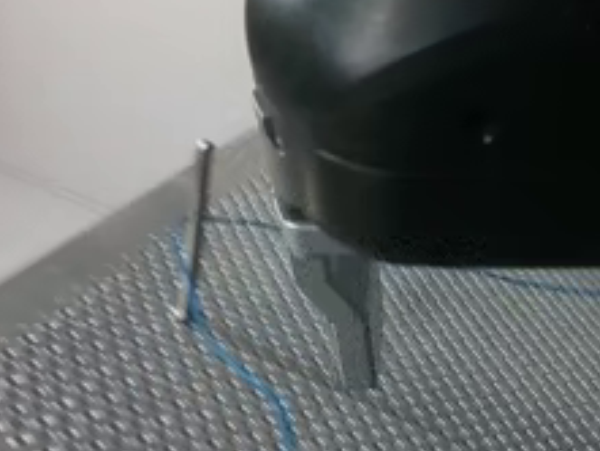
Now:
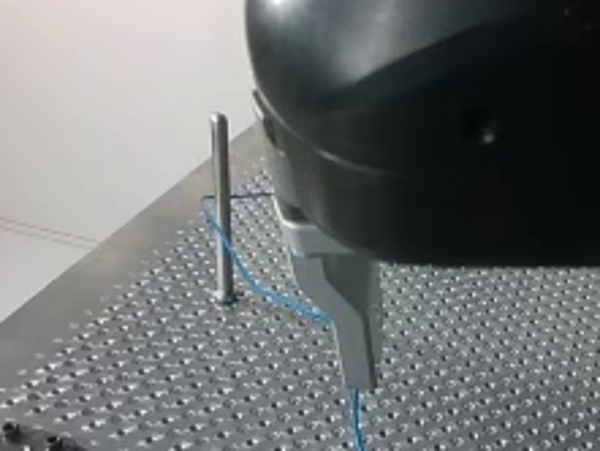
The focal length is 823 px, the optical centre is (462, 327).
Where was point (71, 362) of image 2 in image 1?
[11, 366]
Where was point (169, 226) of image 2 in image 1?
[144, 229]
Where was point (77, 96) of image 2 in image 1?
[88, 52]
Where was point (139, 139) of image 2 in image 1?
[145, 105]
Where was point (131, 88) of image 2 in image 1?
[144, 53]
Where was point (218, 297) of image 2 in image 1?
[177, 314]
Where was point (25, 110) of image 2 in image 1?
[35, 56]
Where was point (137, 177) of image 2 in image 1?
[136, 142]
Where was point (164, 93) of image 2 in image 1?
[176, 64]
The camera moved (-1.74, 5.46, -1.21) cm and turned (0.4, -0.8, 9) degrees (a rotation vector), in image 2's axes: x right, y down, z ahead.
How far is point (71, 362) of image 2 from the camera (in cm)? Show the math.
Same point in image 1: (11, 366)
Lens distortion: small
Without the rotation = (11, 366) rotated by (-0.4, 0.8, -9) degrees = (37, 440)
Parallax in y = 440 − 362 = 78 px
Pixels from centre = 440 − 327 = 113 px
Depth = (focal length × move down − pixels from centre × move ahead) / parallax = (823 × 5.46 − 113 × (-1.21)) / 78 = (4493.58 − (-136.73)) / 78 = 4630.31 / 78 = 59.4 cm
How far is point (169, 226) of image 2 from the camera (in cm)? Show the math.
Same point in image 1: (144, 229)
Lens distortion: small
Without the rotation = (144, 229) rotated by (-0.4, 0.8, -9) degrees = (146, 285)
Parallax in y = 285 − 226 = 59 px
Pixels from centre = 285 − 327 = -42 px
Depth = (focal length × move down − pixels from centre × move ahead) / parallax = (823 × 5.46 − (-42) × (-1.21)) / 59 = (4493.58 − 50.82) / 59 = 4442.76 / 59 = 75.3 cm
